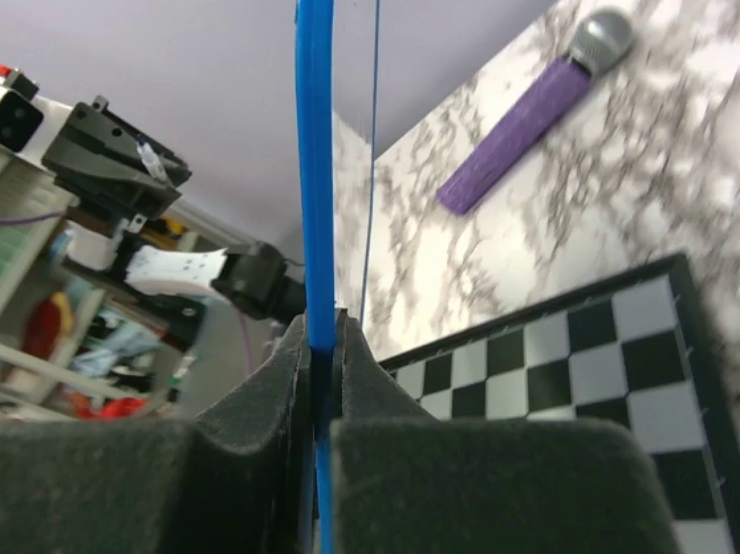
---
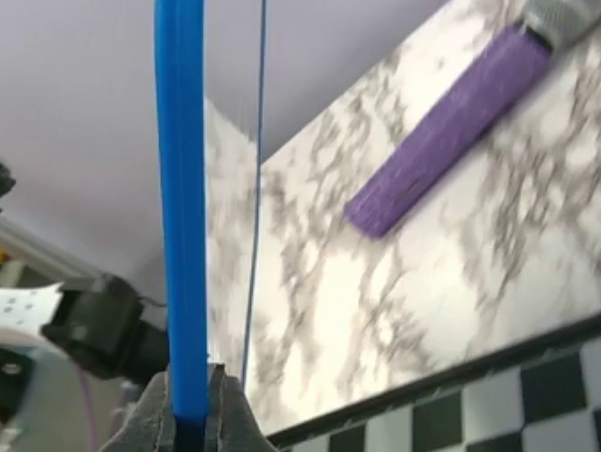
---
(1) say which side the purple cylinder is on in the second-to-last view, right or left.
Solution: Right.
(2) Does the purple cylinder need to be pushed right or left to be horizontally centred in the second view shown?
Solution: Left.
